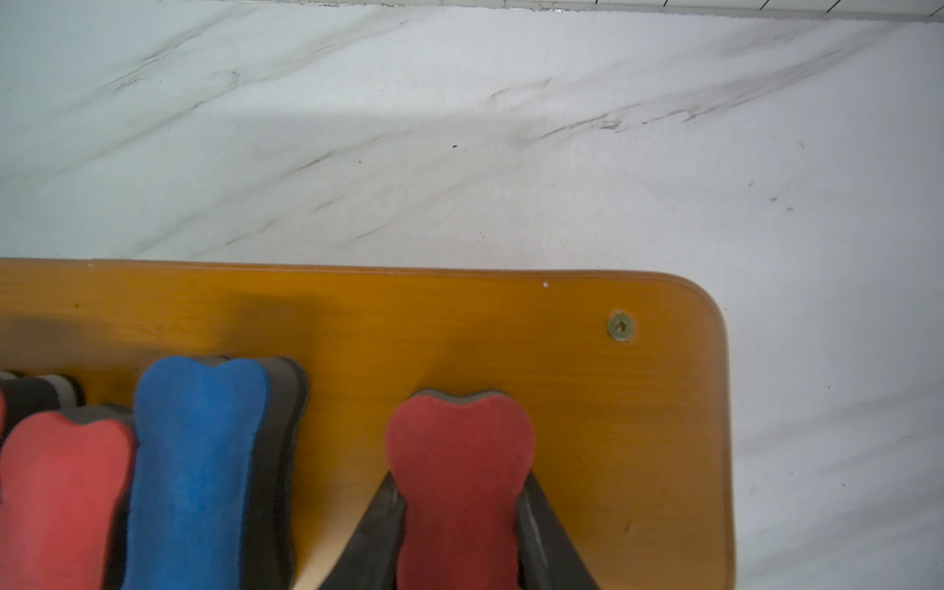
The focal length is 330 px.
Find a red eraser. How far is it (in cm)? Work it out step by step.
Pixel: (460, 449)
Edges: (399, 490), (521, 490)
Apparent size = 521 - 399 = 122 px
Physical size: about 2.9 cm
Distance = focal length * physical size / apparent size = 330 * 2.9 / 122 = 7.8 cm
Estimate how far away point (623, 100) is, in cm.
26.3
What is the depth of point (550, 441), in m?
0.100
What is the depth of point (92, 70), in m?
0.295
